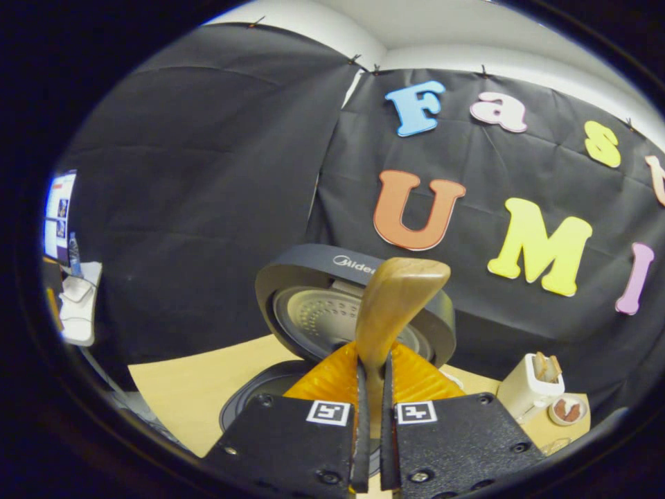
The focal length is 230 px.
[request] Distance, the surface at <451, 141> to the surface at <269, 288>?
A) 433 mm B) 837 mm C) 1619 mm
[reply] B
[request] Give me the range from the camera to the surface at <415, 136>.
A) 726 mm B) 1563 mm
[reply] A
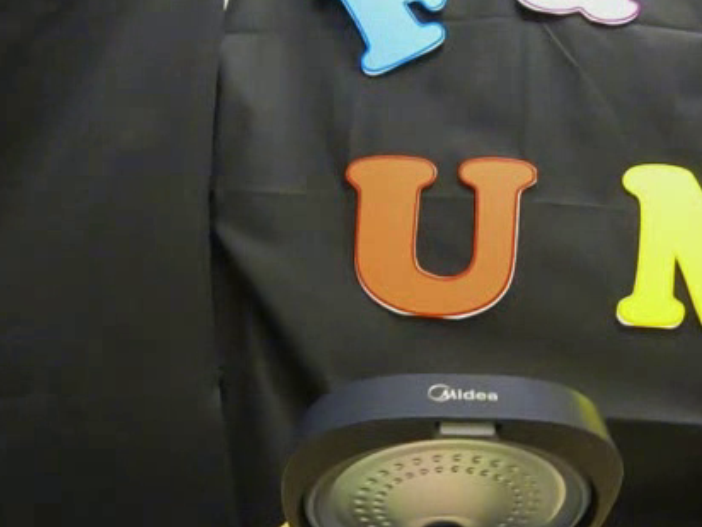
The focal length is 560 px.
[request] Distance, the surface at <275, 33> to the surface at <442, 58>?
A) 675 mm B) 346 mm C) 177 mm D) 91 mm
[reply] B
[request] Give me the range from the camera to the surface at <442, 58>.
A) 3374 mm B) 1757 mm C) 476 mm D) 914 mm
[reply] D
